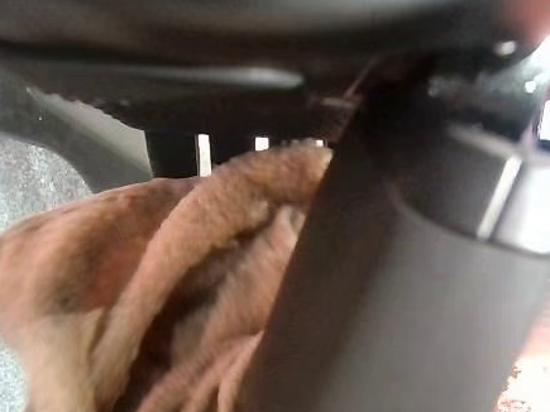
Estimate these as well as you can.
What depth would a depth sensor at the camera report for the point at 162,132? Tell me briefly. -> Roughly 3.2 inches from the viewpoint.
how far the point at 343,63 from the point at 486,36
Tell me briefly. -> roughly 0.7 inches
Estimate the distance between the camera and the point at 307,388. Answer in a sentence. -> The camera is 2.6 inches from the point at 307,388.
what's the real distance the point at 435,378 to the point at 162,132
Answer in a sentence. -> My estimate is 2.7 inches.
